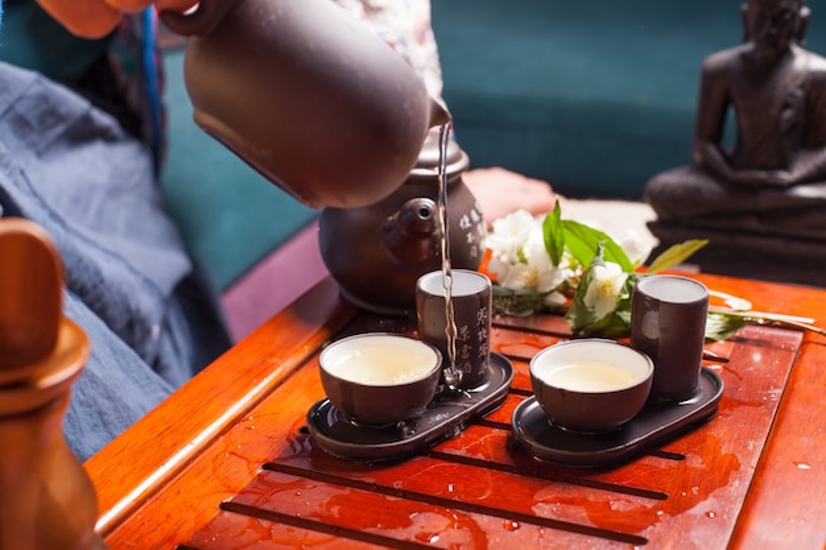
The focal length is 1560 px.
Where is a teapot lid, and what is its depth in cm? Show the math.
Pixel: (433, 157)
Opposite edges: (416, 162), (466, 154)
Apparent size = sqrt((466 - 416)^2 + (162 - 154)^2) = 51 px
Physical size ≈ 2.7 cm
Distance = focal length * physical size / apparent size = 1560 * 2.7 / 51 = 82.6 cm
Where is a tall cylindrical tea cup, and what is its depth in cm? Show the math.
Pixel: (670, 333)
Opposite edges: (665, 275), (676, 400)
Apparent size = sqrt((676 - 665)^2 + (400 - 275)^2) = 125 px
Physical size ≈ 5.9 cm
Distance = focal length * physical size / apparent size = 1560 * 5.9 / 125 = 73.6 cm
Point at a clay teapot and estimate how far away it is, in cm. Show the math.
Pixel: (403, 235)
Opposite edges: (339, 286), (467, 165)
Apparent size = sqrt((467 - 339)^2 + (286 - 165)^2) = 176 px
Physical size ≈ 9.5 cm
Distance = focal length * physical size / apparent size = 1560 * 9.5 / 176 = 84.2 cm
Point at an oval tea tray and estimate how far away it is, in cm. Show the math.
Pixel: (618, 438)
Opposite edges: (523, 446), (715, 409)
Apparent size = sqrt((715 - 523)^2 + (446 - 409)^2) = 196 px
Physical size ≈ 8.8 cm
Distance = focal length * physical size / apparent size = 1560 * 8.8 / 196 = 70.0 cm
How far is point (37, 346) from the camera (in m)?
0.520
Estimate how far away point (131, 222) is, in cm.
109.7
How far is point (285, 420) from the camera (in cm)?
73.9
